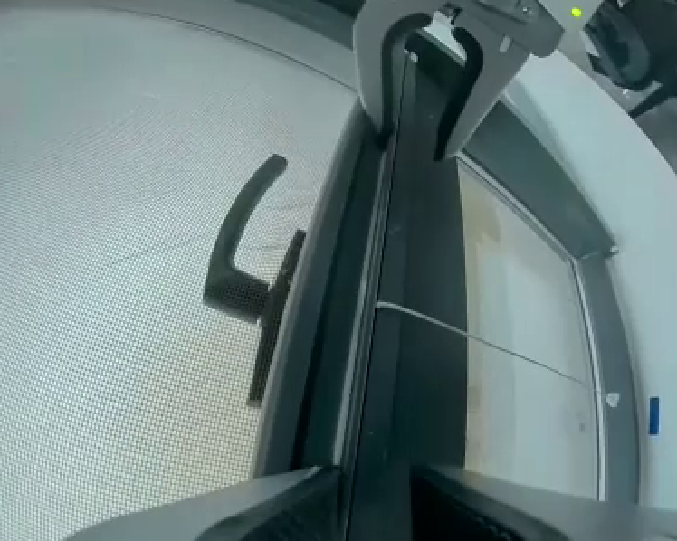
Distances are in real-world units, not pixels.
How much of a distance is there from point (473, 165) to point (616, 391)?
0.56 metres

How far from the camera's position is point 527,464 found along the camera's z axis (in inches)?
10.85

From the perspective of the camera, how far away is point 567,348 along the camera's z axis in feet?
1.37

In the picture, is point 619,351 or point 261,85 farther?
point 619,351

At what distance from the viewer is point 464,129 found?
184mm

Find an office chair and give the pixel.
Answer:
[674, 51]

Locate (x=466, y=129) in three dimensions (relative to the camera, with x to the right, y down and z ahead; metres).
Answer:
(0.090, -0.108, 0.184)

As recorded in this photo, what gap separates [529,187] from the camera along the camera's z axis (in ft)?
1.50

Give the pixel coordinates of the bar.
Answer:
[395,330]

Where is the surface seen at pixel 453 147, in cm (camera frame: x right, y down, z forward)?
(8.3, -9.5, 19.3)

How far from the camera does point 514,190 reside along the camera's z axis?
0.47 metres

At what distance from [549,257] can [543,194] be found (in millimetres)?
145

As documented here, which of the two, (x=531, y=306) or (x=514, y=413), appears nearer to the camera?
(x=514, y=413)

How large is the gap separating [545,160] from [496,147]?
97 millimetres

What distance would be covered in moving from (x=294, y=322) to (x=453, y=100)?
192mm

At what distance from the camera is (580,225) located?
1.588 ft

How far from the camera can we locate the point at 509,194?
476 millimetres

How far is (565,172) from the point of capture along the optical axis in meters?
0.41

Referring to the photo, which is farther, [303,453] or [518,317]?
[518,317]
